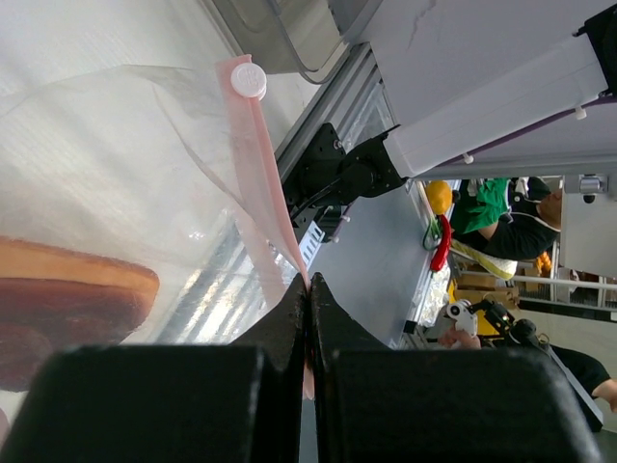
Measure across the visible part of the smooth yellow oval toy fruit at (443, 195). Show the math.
Physical size ≈ 6.2 cm
Opposite edges: (428, 200), (452, 193)
Size in the image = sqrt((452 - 428)^2 + (200 - 193)^2) = 25 px
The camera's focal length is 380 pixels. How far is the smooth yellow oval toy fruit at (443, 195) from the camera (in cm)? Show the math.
Depth = focal length * physical size / size in the image = 380 * 6.2 / 25 = 94.2 cm
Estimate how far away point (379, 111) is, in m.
0.712
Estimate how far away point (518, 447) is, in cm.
2.9
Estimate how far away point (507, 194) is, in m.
1.372
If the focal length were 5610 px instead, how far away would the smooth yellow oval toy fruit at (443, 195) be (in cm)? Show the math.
Depth = focal length * physical size / size in the image = 5610 * 6.2 / 25 = 1391.3 cm
